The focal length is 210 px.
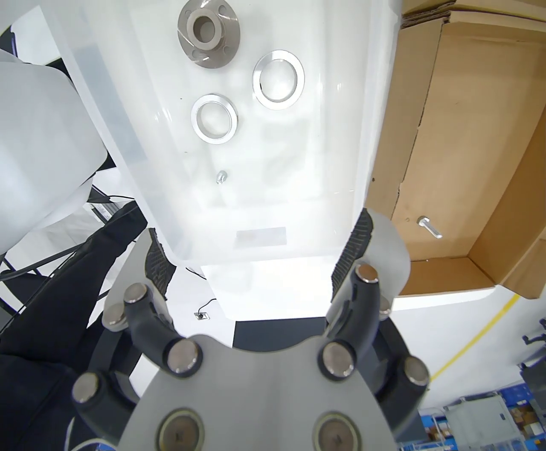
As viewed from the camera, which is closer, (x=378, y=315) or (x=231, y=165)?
(x=378, y=315)

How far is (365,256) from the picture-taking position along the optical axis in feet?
0.285

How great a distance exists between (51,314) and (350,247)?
0.777 meters

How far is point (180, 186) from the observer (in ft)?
0.901

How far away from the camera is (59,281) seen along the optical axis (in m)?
0.588

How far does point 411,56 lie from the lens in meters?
0.160

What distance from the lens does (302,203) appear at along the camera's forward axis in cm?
28.7

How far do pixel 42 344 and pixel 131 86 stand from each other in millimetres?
665

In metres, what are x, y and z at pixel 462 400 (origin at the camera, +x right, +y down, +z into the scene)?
(4.112, 3.760, 3.661)

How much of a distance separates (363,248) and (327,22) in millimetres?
207

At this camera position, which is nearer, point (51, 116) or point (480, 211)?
point (51, 116)

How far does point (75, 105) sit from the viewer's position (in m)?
0.259

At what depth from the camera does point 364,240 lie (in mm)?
94

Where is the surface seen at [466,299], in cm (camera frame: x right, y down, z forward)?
(44.3, 17.8, 41.2)

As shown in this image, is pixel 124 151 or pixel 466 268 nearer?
pixel 124 151

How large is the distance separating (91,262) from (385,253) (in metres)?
0.899

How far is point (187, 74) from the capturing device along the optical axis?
0.201m
